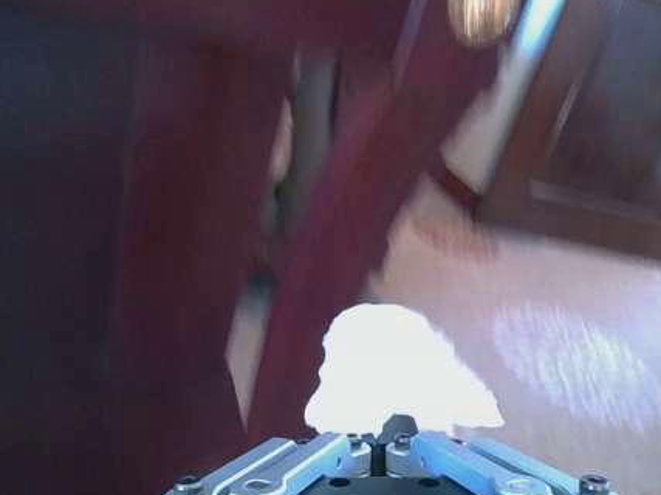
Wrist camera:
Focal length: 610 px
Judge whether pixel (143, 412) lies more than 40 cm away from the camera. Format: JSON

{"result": true}

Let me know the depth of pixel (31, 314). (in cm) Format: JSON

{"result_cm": 81.0}

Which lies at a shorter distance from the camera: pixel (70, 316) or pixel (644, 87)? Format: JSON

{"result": "pixel (70, 316)"}

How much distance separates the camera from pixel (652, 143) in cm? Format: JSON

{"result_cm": 195.1}

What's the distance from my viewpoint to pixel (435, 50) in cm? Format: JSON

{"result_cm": 34.4}

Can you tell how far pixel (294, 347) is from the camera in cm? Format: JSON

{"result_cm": 51.9}

